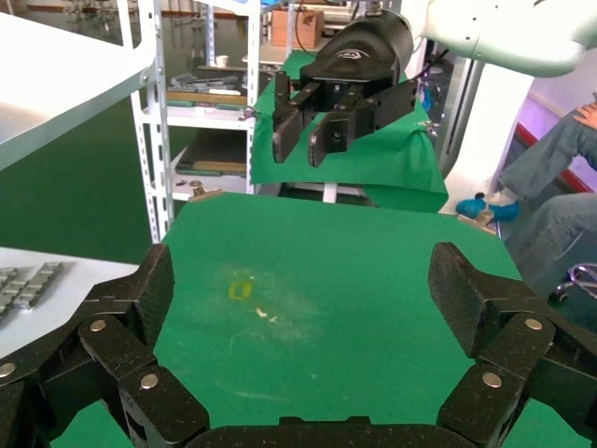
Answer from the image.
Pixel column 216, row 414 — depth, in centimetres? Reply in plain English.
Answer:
In camera coordinates, pixel column 216, row 414 has a depth of 41.1 centimetres.
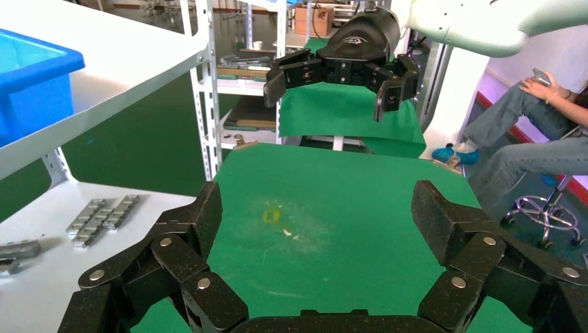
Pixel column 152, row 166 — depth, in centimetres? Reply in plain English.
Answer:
In camera coordinates, pixel column 152, row 166 has a depth of 199.2 centimetres.
